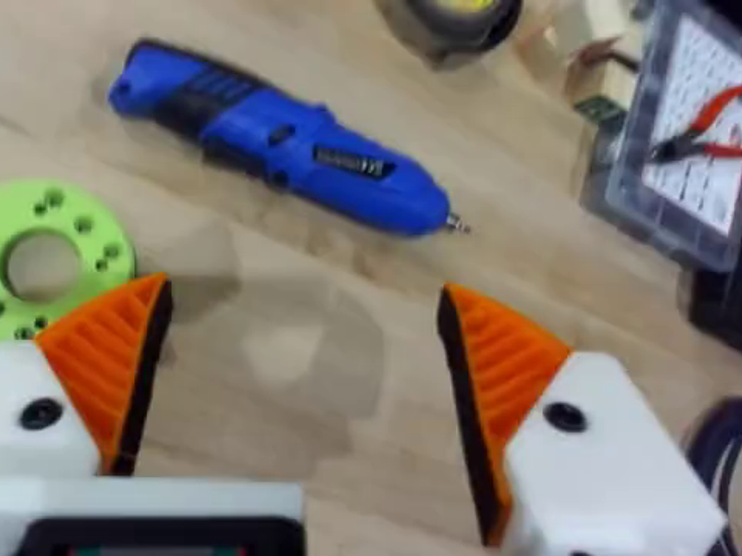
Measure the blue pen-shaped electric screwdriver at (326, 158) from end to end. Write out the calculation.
True size: about 19.8 cm
Opposite edges: (124, 70), (451, 213)
Size in pixels = sqrt((451 - 124)^2 + (213 - 70)^2) = 357 px
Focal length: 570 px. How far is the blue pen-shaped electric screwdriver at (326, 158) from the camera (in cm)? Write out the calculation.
Distance from the camera = focal length * true size / size in pixels = 570 * 19.8 / 357 = 31.6 cm
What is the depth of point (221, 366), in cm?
32.2
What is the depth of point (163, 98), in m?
0.293
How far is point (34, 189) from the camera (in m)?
0.277
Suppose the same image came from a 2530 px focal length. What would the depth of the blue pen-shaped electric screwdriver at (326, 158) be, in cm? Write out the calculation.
Distance from the camera = focal length * true size / size in pixels = 2530 * 19.8 / 357 = 140.3 cm
